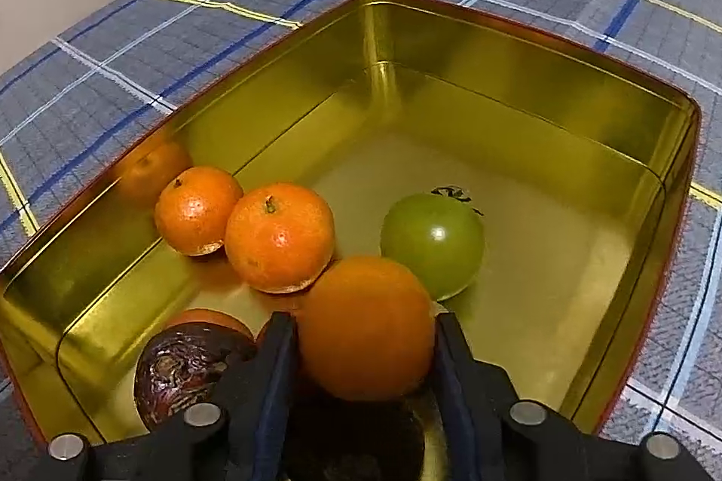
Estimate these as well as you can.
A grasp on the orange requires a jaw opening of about 31mm.
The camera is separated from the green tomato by 142mm.
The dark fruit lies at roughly 108mm from the camera.
